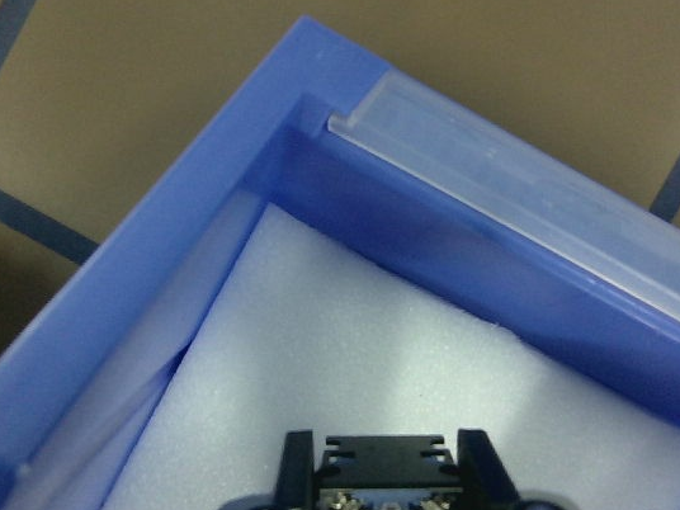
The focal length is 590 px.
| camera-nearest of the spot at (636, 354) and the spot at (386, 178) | The spot at (386, 178). |
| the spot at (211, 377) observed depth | 20 cm. |
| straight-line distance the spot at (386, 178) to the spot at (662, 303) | 9 cm. |
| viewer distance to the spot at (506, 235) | 16 cm. |
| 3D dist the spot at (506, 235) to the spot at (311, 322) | 7 cm. |
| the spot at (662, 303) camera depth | 16 cm. |
